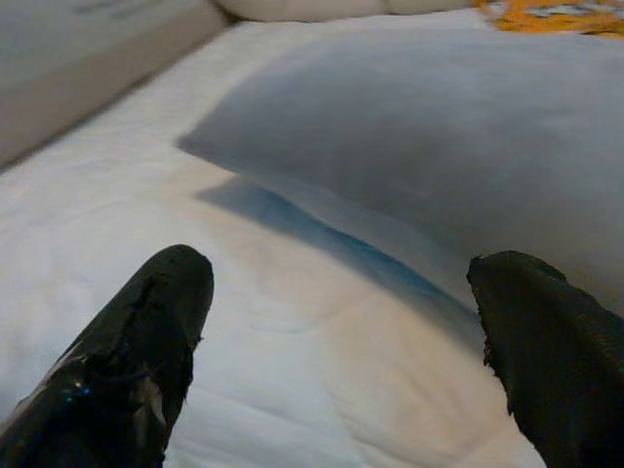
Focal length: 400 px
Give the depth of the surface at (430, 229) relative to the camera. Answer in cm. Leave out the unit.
21.2
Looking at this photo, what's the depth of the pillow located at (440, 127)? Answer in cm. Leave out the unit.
20.4
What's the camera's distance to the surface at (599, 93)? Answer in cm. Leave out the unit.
18.1
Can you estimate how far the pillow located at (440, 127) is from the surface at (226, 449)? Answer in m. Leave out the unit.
0.225
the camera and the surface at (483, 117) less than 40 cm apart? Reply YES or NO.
YES
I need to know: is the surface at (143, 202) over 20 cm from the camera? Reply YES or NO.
YES
